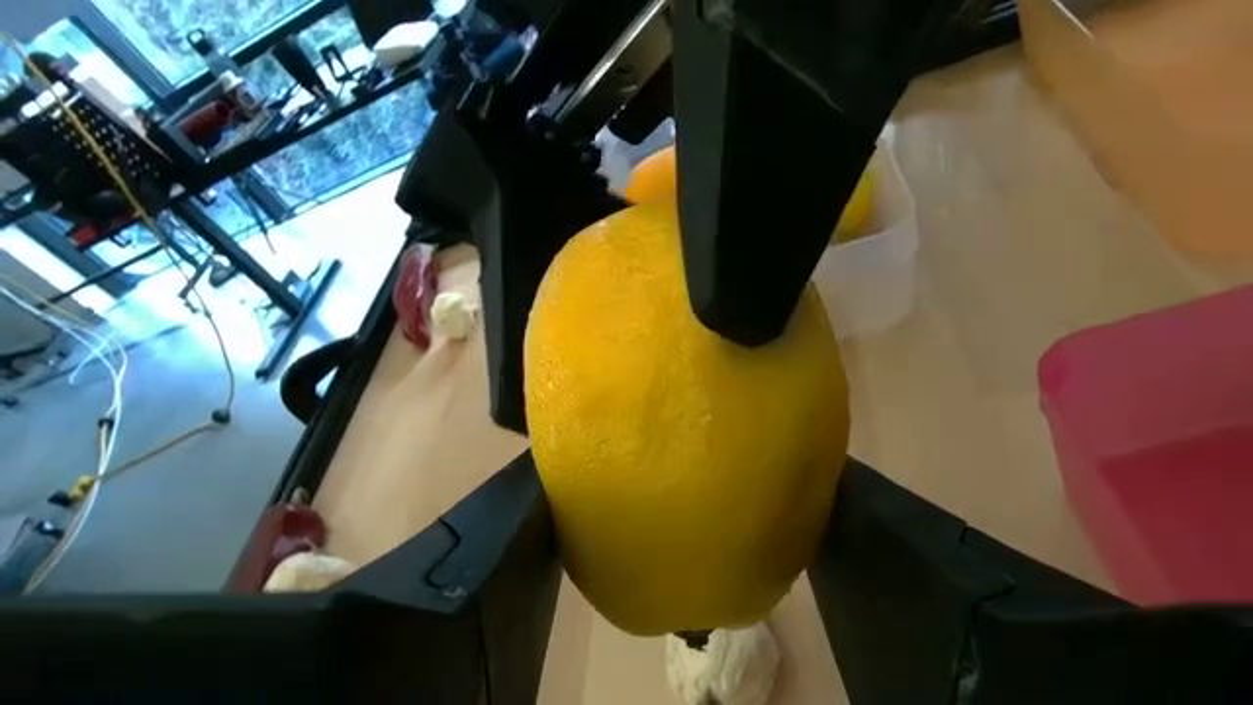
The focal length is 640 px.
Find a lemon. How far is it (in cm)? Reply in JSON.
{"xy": [690, 423], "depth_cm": 7.9}
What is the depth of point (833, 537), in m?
0.088
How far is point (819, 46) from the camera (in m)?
0.084
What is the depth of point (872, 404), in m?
0.306
